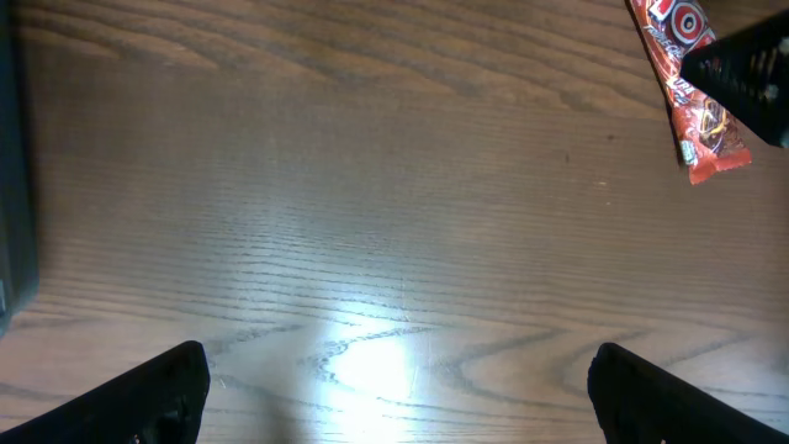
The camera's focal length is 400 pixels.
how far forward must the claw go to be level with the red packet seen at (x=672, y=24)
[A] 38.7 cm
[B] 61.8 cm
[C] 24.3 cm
[C]
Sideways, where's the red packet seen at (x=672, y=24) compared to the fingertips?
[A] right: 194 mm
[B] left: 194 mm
[A]
